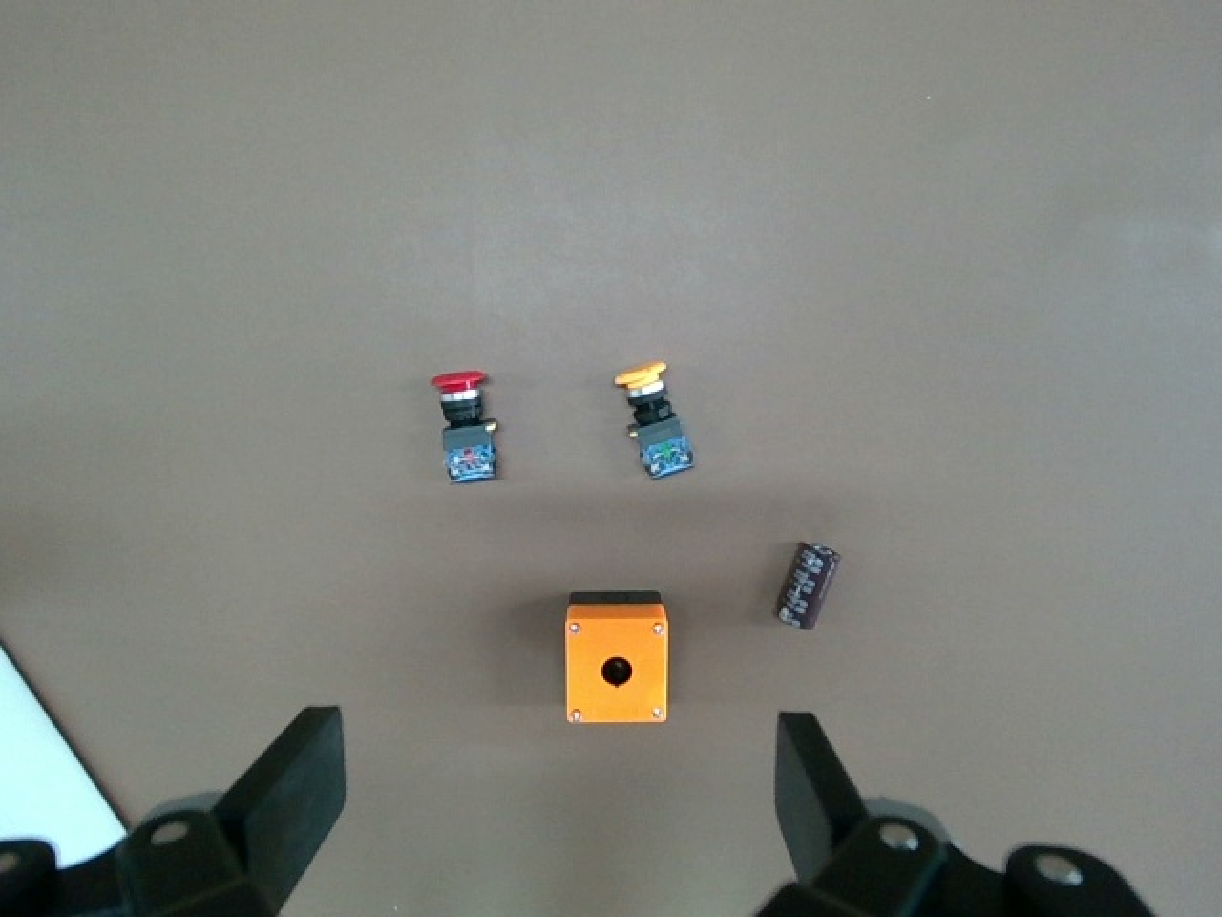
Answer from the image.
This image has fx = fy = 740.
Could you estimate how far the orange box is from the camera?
Roughly 52.0 cm.

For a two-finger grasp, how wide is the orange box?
Maybe 7.1 cm.

